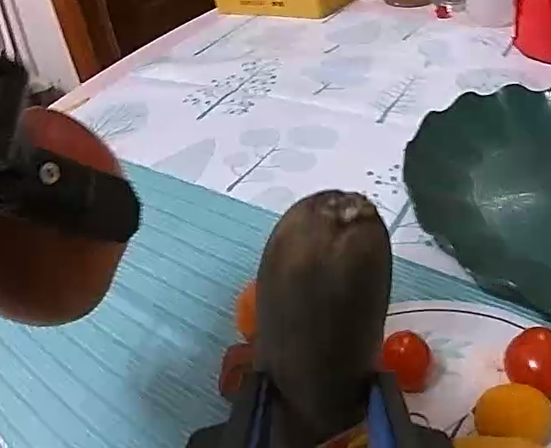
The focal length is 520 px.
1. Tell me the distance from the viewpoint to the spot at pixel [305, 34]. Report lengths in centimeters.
About 59.6 centimeters
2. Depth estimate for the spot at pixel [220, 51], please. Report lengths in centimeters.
About 60.1 centimeters
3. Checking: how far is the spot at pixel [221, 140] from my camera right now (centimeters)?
About 44.1 centimeters
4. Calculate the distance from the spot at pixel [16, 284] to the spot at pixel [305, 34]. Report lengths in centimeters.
About 53.3 centimeters
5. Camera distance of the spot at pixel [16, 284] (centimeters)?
About 13.5 centimeters
